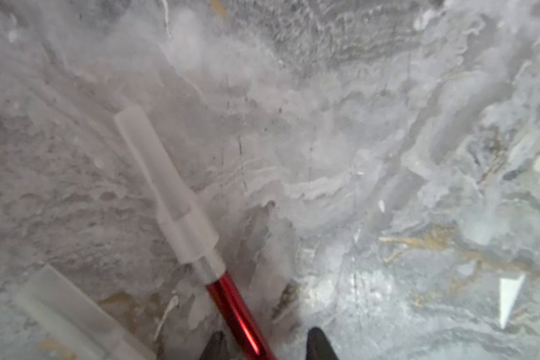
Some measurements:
Prompt: If a tool sits on the right side of the marble in the camera's view and pushes it sideways, will the marble move away from the gripper?
Response: No.

Prompt: Would you need to add to the marble's x-coordinate to reach the centre's x?
Response: No.

Prompt: With a gradient filter shading the lower part of the frame, which of the whitish translucent protective cap near column 86, row 330 or the marble receives heavier shading?
Response: The whitish translucent protective cap.

Prompt: Would the centre of the photo get closer to the whitish translucent protective cap near column 86, row 330 if the whitish translucent protective cap near column 86, row 330 were nudged slightly leftward?
Response: No.

Prompt: If only the whitish translucent protective cap near column 86, row 330 can be moved, which way, left or right, should it go in the camera image to line up with the gripper?
Response: Right.

Prompt: With y pointing up, when moving the mouse from the whitish translucent protective cap near column 86, row 330 to the marble, is the vertical offset positive or negative?
Response: Positive.

